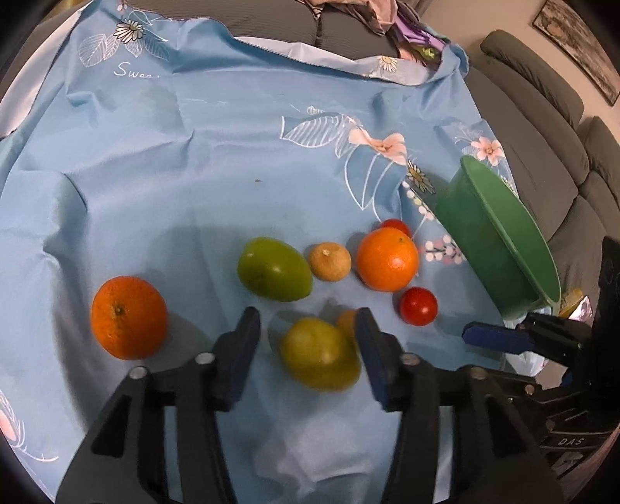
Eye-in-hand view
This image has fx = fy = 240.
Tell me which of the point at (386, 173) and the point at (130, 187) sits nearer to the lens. The point at (130, 187).
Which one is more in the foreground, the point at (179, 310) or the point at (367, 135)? The point at (179, 310).
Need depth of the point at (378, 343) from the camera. Roughly 8.5 cm.
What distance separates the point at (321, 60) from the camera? Roughly 38.0 cm.
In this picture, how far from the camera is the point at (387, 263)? Roughly 14.6 cm.
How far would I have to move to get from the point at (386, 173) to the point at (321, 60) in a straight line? Roughly 37.5 cm.
